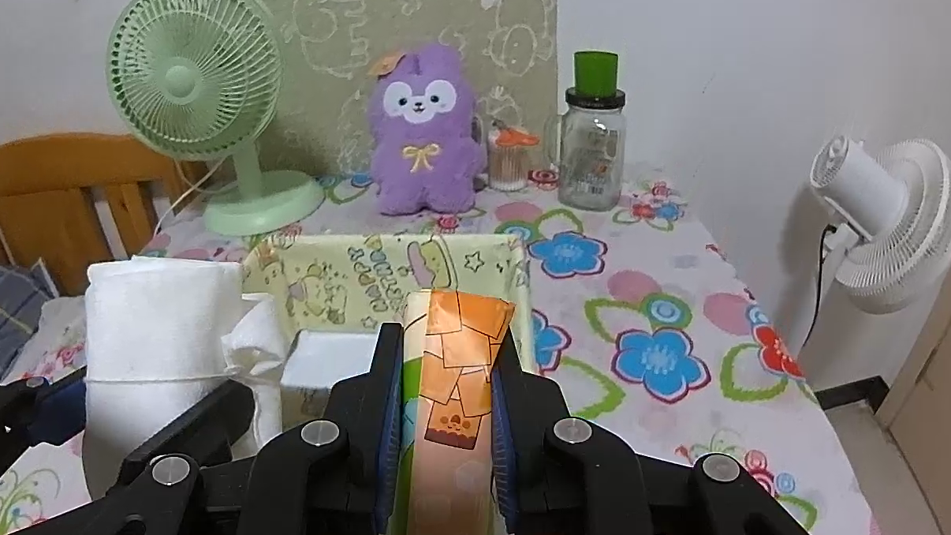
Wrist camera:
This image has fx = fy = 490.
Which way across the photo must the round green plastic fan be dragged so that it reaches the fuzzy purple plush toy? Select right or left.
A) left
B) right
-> B) right
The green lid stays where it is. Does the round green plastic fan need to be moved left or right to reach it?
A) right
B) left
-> A) right
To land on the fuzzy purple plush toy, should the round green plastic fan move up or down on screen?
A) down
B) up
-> A) down
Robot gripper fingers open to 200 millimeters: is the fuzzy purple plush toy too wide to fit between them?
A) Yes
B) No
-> B) No
